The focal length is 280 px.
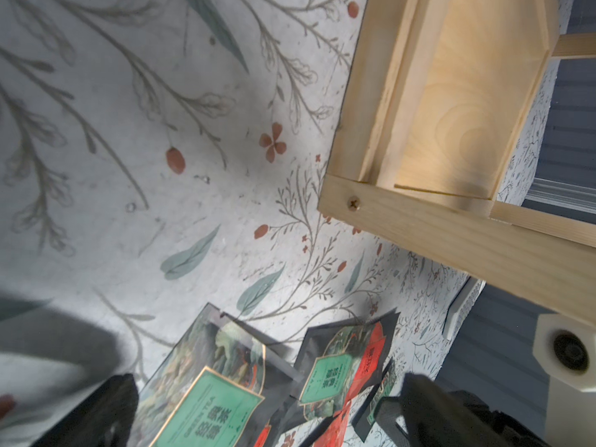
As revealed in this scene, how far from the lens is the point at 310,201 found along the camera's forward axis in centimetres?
14.5

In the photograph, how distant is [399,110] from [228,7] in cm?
8.4

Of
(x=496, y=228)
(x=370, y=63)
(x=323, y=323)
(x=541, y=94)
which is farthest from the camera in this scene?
(x=541, y=94)

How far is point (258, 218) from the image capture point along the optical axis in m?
0.121

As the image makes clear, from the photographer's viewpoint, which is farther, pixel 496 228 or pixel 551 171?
pixel 551 171

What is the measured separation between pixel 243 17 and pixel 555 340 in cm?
24.0

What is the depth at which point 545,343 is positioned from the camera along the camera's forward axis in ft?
0.642

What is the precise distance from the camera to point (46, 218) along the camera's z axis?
0.214 ft

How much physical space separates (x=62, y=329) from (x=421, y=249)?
12.9 centimetres

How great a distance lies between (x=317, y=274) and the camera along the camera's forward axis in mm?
171

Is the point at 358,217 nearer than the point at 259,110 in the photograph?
No

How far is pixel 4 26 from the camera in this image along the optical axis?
0.170ft

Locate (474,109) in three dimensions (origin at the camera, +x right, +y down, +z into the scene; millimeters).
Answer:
(119, -73, 210)

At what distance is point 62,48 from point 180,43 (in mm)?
30

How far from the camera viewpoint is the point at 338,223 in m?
0.170

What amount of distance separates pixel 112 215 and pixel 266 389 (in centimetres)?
13.6

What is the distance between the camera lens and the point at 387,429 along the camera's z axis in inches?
8.25

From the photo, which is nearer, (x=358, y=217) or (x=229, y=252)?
(x=229, y=252)

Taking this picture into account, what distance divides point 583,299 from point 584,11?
1.825ft

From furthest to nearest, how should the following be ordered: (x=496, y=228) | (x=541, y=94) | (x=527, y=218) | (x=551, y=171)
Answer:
(x=551, y=171), (x=541, y=94), (x=527, y=218), (x=496, y=228)

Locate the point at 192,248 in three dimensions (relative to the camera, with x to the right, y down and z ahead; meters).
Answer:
(-0.039, 0.009, 0.101)

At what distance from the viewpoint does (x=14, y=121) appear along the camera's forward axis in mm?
57

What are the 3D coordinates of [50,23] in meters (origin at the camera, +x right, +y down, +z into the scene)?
(-0.055, -0.042, 0.057)
